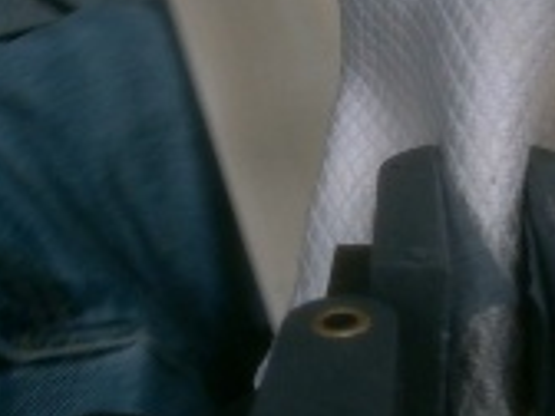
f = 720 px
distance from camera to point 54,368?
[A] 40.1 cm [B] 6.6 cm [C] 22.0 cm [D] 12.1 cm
[C]
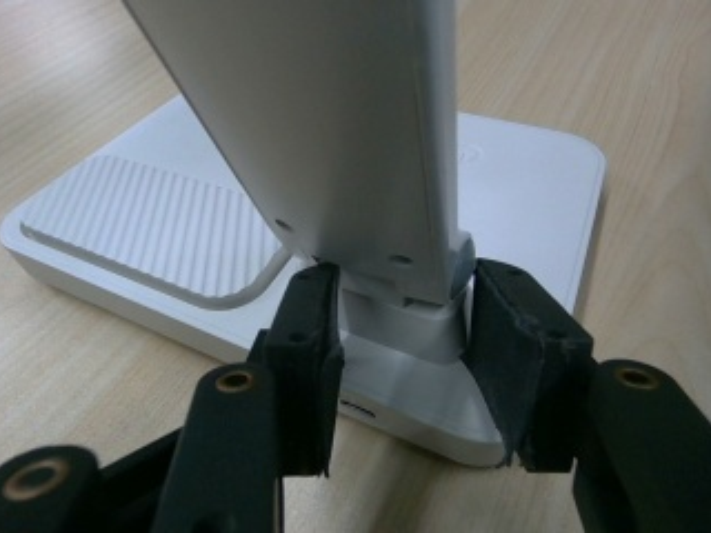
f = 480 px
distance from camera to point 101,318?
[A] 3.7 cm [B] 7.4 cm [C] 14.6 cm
[C]
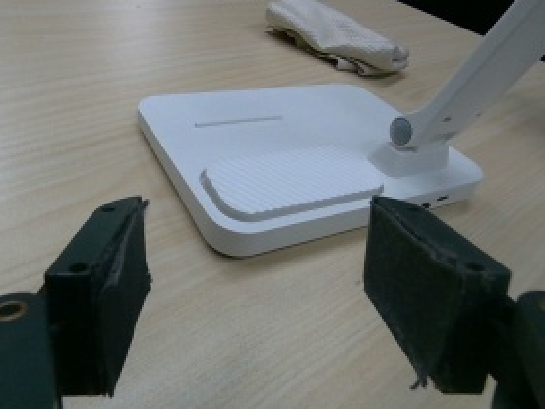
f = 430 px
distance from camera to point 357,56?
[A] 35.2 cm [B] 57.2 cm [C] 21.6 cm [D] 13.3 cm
[A]
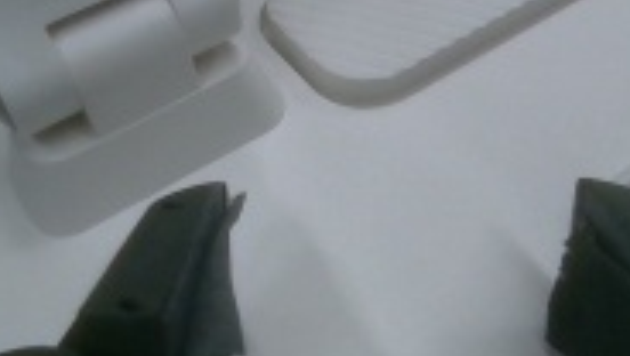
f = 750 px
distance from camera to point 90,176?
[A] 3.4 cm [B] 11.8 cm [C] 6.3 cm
[B]
